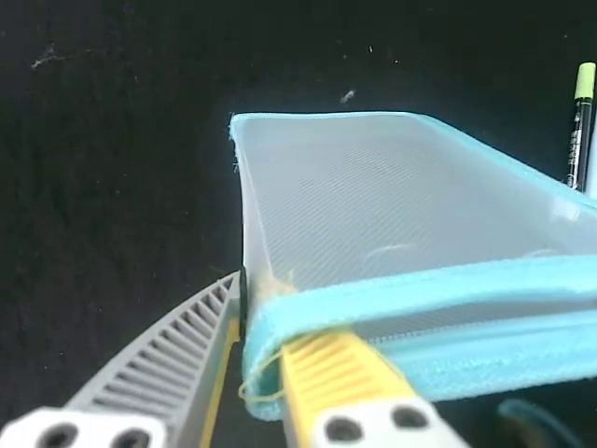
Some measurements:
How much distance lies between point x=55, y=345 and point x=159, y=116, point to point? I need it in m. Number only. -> 0.170
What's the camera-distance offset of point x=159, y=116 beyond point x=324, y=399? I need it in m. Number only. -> 0.215
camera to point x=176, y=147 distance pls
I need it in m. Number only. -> 0.294
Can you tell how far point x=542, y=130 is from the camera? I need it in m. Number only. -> 0.291
